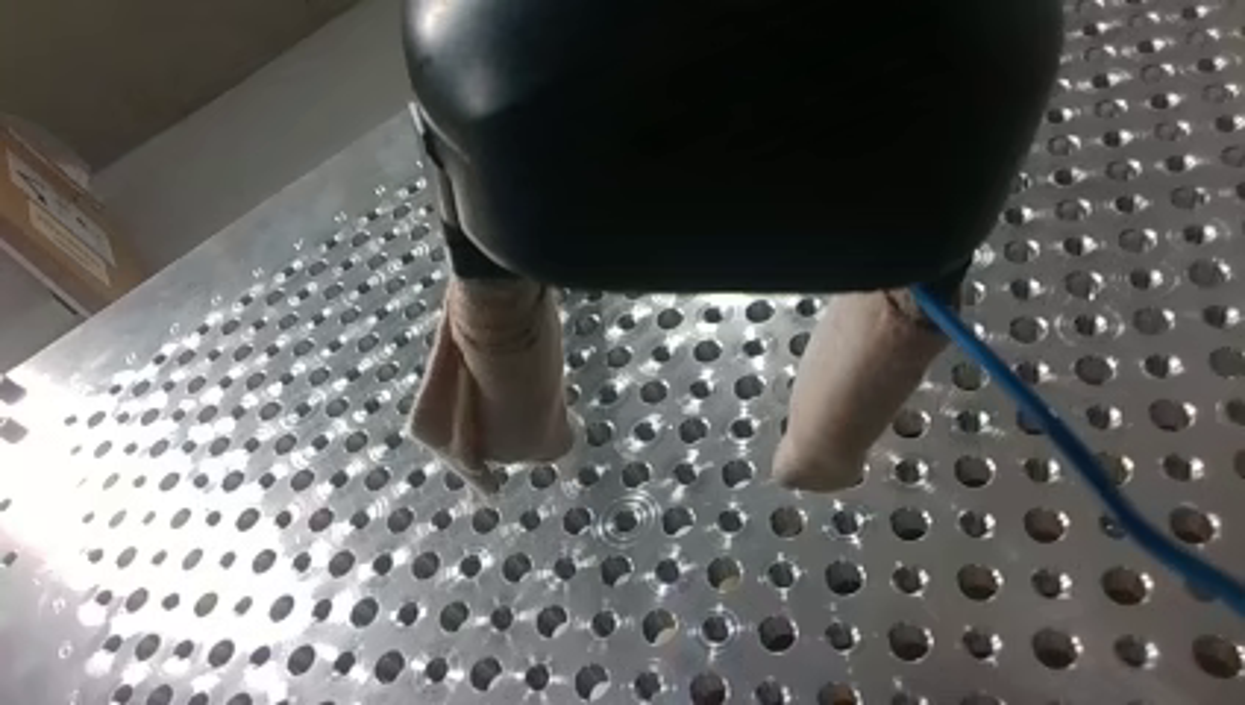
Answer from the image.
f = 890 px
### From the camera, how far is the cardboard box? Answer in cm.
149 cm

